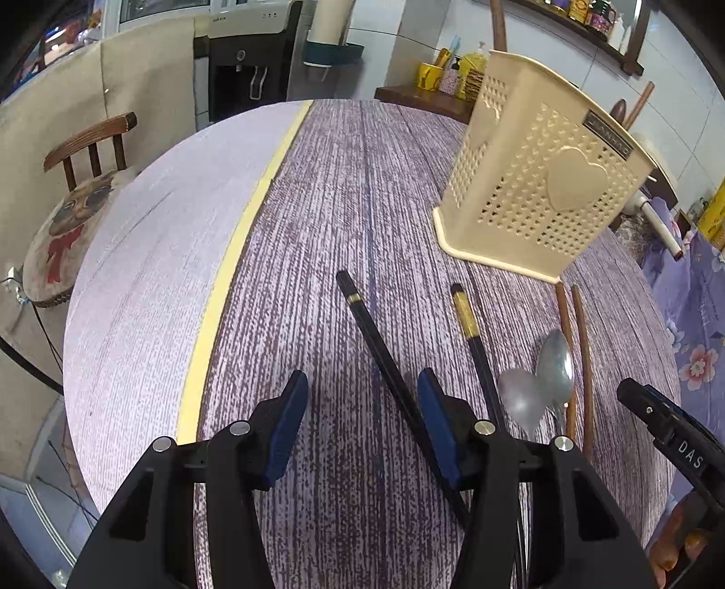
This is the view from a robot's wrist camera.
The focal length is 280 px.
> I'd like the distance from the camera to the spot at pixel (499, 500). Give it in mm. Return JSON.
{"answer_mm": 46}
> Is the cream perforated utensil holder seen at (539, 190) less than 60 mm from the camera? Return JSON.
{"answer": false}
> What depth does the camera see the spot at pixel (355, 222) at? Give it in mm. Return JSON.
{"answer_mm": 203}
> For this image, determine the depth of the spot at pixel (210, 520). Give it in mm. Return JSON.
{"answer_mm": 39}
